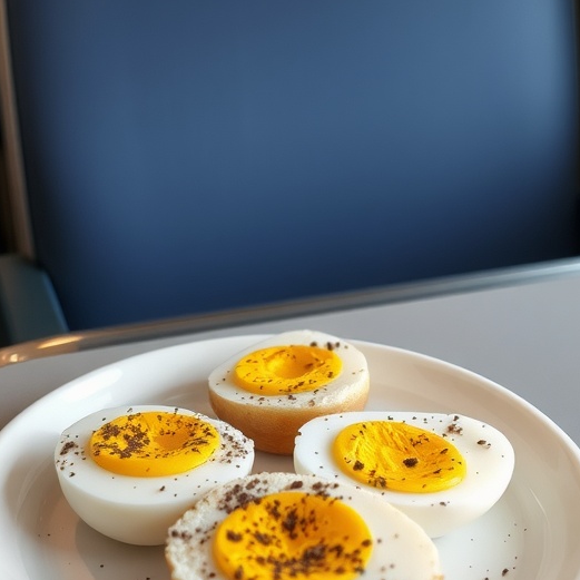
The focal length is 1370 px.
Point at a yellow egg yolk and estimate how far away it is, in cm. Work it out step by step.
Location: (292, 546)
Edge pixels: (213, 549), (372, 542)
Size in pixels = √((372 − 213)² + (549 − 542)²) = 159 px
Physical size ≈ 3.7 cm
Distance from the camera = focal length × physical size / size in pixels = 1370 × 3.7 / 159 = 31.9 cm
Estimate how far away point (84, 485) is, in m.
0.35
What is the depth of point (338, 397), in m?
0.40
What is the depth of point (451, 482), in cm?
35.2
